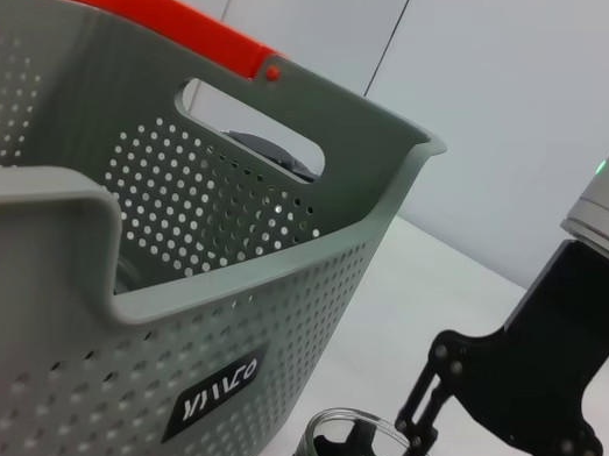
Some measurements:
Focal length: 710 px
(1) Tell me the distance from the viewpoint to the spot at 521,286. Answer in millimeters. No need to be exact. Digits only.
Solution: 926
(2) Is the spot at 99,350 set back farther from the camera than the spot at 358,126?
Solution: No
(3) How far from the camera would you say the spot at 487,250 is in millimeters? No need to be exact. Digits only.
Solution: 938
(4) Compute the depth of the spot at 151,165 in camera coordinates. Answer in millimeters. No need to be exact. Digits only.
Solution: 470
